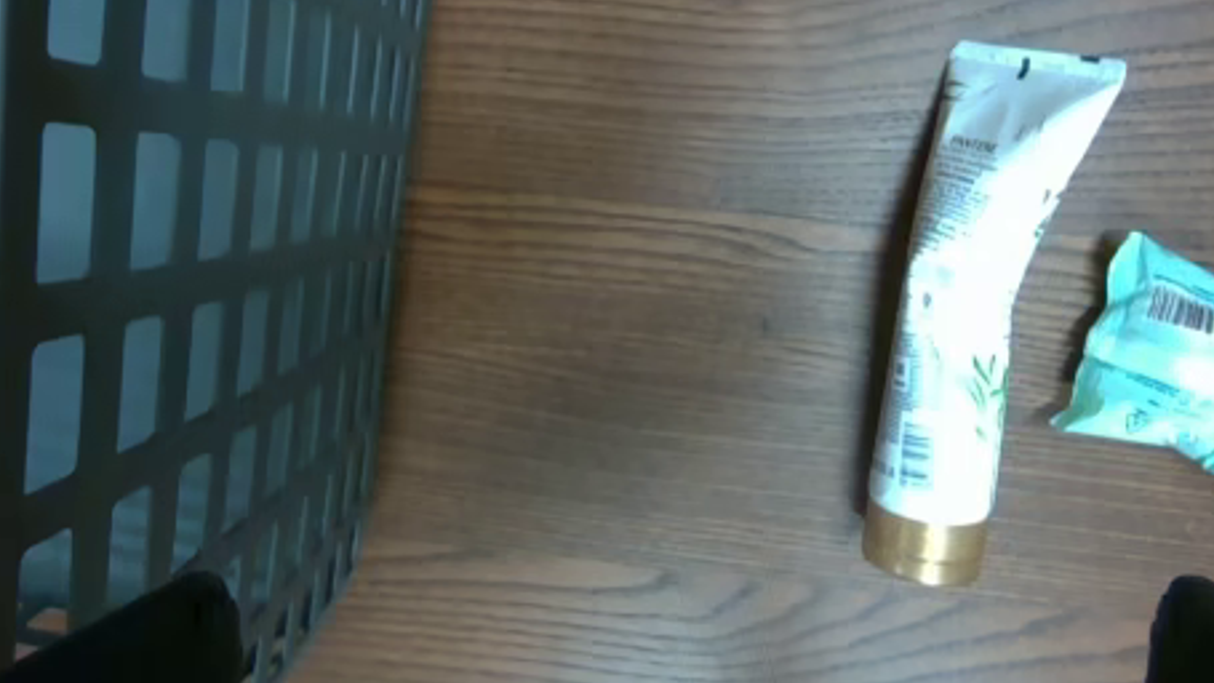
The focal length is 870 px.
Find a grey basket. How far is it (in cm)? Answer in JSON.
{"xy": [124, 118], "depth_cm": 15.3}
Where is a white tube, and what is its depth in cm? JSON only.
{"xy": [1025, 105], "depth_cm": 30.9}
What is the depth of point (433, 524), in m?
0.394
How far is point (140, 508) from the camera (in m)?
0.175
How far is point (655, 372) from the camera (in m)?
0.378
